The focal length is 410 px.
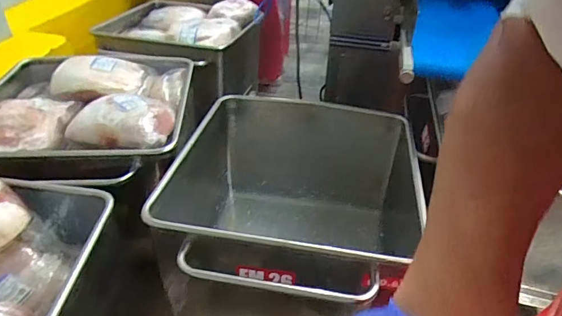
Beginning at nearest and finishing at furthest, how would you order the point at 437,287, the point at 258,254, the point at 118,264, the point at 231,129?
the point at 437,287 → the point at 258,254 → the point at 118,264 → the point at 231,129

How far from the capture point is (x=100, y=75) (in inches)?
56.06

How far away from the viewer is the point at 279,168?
61.43 inches

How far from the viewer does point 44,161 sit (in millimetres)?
1124

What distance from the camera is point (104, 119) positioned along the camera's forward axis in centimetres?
118.3

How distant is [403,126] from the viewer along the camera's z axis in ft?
4.283

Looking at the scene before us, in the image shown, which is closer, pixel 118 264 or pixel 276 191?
pixel 118 264

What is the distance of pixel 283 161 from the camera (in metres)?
1.544

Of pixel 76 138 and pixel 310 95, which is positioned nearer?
pixel 76 138

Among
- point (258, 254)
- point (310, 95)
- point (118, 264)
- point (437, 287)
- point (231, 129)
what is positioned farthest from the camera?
point (310, 95)

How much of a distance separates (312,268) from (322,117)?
52.7cm

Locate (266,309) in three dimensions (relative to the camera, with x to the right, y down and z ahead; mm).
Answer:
(-43, 467, 1263)

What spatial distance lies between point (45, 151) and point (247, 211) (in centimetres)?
64.3

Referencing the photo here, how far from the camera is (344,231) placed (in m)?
1.450

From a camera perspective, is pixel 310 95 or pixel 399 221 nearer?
pixel 399 221

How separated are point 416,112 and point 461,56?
267 mm

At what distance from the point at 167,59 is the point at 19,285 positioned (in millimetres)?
1039

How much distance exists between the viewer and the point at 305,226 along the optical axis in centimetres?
142.1

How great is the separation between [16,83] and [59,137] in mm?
486

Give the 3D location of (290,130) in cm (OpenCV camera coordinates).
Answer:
(3.3, -9.7, 147.3)

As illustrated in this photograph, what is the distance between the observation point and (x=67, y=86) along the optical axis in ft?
4.571

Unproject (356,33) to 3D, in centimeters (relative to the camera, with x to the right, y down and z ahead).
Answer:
(29.6, -49.1, 161.6)

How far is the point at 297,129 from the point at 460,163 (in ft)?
3.921
